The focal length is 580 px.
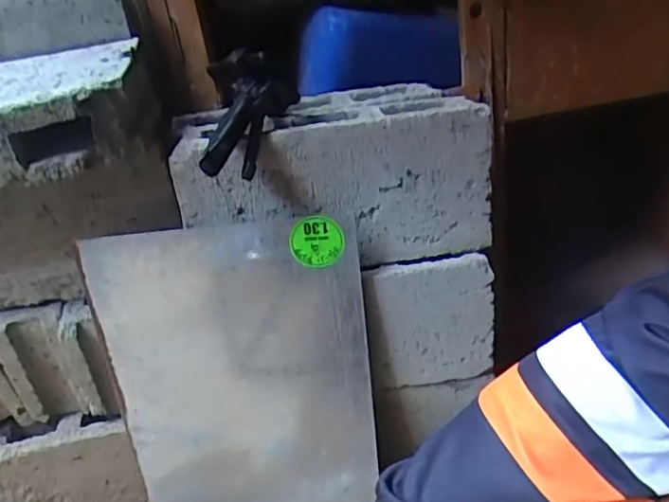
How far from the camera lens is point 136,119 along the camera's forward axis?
2.263 feet

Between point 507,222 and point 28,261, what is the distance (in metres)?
0.802

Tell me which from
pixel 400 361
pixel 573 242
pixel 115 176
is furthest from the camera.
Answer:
pixel 573 242

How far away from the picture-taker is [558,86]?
3.135ft

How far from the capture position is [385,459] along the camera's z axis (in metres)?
0.942

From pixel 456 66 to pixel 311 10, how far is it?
0.280 metres

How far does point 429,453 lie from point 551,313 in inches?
37.18

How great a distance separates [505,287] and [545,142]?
30.8 centimetres

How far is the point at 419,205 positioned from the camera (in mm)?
764

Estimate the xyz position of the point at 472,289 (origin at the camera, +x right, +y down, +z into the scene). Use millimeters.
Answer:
(190, 53, 799)

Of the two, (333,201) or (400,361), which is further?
(400,361)

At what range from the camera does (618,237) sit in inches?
45.11

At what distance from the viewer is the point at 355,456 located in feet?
2.889

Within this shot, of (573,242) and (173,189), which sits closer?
(173,189)

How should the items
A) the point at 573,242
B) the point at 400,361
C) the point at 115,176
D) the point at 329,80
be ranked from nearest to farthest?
the point at 115,176, the point at 400,361, the point at 329,80, the point at 573,242

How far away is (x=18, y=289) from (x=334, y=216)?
1.455 feet

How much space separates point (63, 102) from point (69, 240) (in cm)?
21.6

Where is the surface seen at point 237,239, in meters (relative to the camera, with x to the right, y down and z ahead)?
(-0.121, -0.015, 0.724)

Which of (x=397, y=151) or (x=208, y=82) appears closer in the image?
(x=397, y=151)

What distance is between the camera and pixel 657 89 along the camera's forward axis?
1006mm

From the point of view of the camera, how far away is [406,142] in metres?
0.724

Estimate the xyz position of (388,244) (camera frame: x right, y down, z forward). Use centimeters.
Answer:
(7.2, -0.8, 78.5)

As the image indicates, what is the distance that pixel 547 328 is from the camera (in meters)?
1.217
